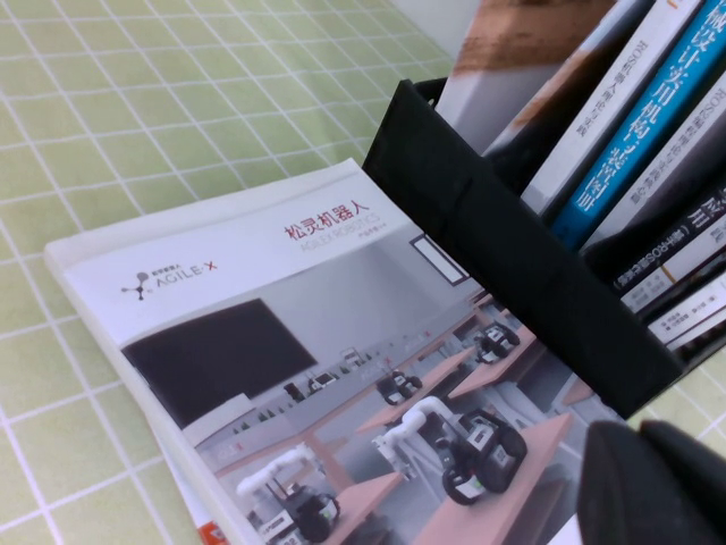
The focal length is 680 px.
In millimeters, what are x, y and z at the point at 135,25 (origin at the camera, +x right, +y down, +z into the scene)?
(-183, -214, 579)

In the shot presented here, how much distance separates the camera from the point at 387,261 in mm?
405

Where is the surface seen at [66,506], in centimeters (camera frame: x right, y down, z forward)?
(-12.6, 9.9, 30.4)

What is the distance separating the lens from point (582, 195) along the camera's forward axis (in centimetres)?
42.1

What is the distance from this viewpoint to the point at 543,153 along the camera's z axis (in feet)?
1.507

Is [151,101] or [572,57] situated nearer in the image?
[572,57]

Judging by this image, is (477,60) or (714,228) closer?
(714,228)

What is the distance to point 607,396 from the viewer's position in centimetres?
38.5

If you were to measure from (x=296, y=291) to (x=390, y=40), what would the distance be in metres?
0.433

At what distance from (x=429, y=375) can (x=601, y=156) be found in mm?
170

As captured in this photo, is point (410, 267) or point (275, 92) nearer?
point (410, 267)

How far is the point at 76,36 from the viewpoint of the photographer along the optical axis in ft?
1.780

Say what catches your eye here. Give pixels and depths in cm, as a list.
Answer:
- book (342,341): 35.2 cm

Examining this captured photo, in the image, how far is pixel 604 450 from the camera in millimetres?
104

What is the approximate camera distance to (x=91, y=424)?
0.332 m

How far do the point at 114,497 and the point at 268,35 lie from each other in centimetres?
46.2

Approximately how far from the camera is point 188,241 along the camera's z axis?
1.212 ft

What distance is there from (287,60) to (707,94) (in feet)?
1.211
